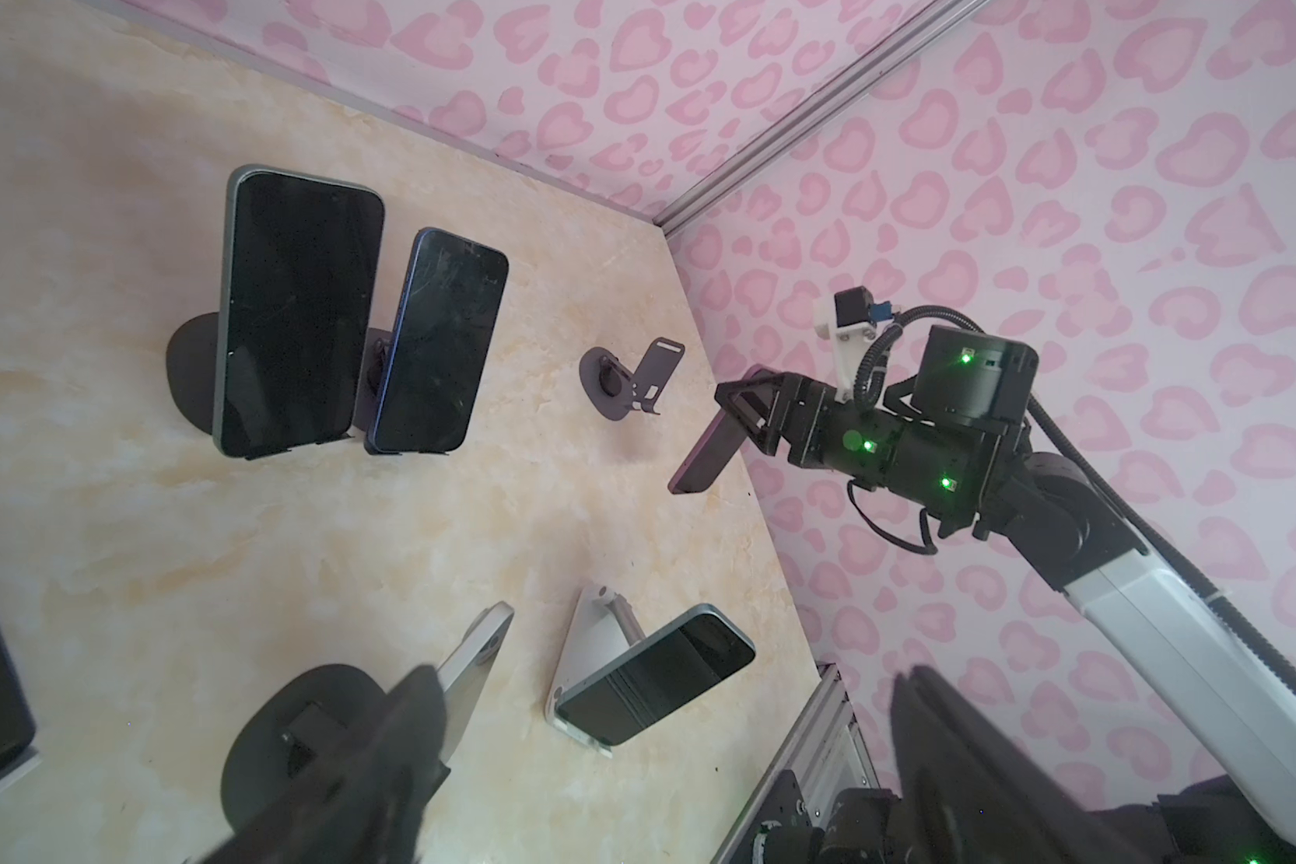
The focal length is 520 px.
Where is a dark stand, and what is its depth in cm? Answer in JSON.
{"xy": [192, 344], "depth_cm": 31.0}
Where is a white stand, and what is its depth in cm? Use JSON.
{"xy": [602, 628], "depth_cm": 47.3}
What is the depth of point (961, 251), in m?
0.698
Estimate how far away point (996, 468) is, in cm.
35.2
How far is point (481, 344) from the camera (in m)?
0.391
